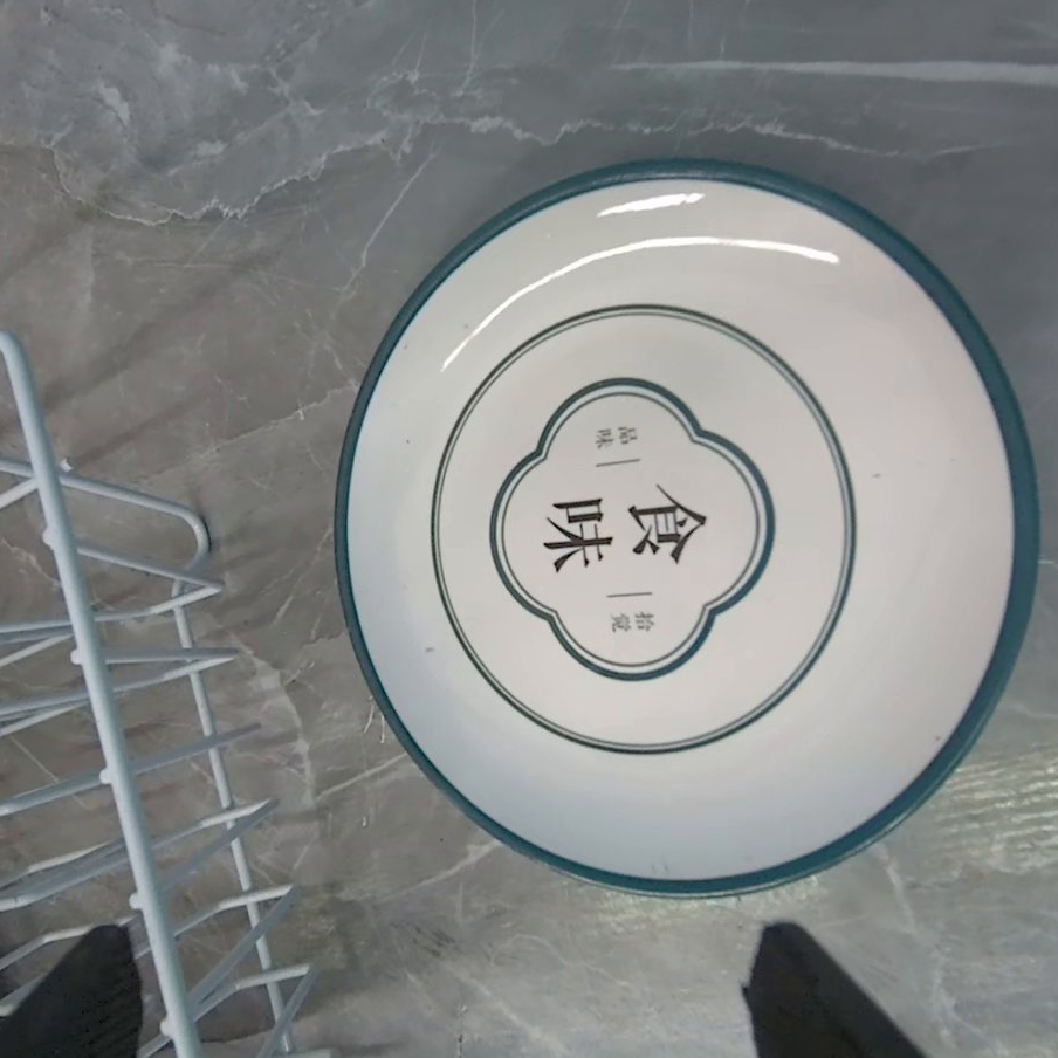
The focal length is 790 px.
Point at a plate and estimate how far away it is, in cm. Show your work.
Position in the image: (689, 481)
Endpoints: (336, 527), (1036, 527)
Size in the image = 1036 - 336 = 700 px
Actual size ≈ 17.9 cm
Depth = focal length * actual size / size in the image = 790 * 17.9 / 700 = 20.2 cm
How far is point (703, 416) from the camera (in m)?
0.213
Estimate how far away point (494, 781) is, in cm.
22.7
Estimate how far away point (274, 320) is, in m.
0.295
